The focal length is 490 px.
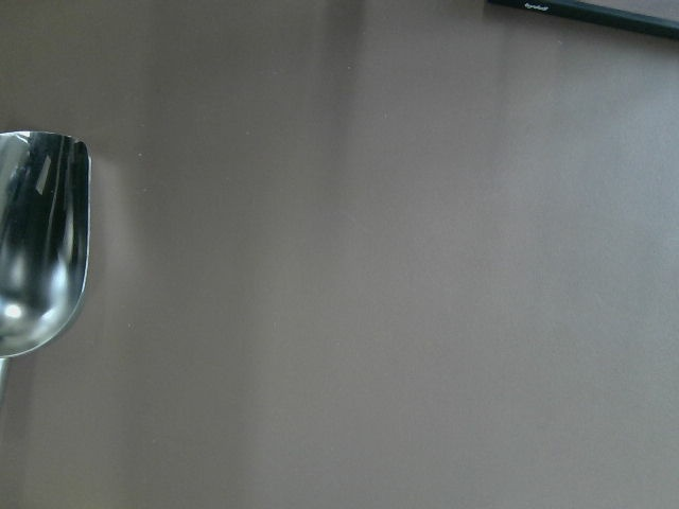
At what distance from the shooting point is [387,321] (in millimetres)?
346

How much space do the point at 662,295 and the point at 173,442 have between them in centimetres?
36.4

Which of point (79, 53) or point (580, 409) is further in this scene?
point (580, 409)

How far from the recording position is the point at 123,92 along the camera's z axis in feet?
1.09

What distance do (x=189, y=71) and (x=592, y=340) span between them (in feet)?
1.11

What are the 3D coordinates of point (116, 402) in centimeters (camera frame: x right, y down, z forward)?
(-15.8, 10.6, 34.6)

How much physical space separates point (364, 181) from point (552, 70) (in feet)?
0.49

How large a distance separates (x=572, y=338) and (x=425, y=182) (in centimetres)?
15.3

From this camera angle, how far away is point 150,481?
35.0 cm

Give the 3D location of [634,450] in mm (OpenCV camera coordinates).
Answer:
(215, 144, 357)

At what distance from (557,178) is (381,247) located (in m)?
0.13

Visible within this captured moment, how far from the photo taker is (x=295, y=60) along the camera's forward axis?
1.091ft

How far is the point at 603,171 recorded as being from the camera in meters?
0.34

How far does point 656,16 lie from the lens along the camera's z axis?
331 millimetres

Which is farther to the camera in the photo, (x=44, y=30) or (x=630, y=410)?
(x=630, y=410)

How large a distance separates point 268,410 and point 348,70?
0.24 meters

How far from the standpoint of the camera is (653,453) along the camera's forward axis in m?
0.36

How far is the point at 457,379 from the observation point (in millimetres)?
350

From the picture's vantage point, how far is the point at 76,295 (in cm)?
32.3

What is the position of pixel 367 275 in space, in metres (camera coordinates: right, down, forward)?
(0.019, 0.016, 0.344)
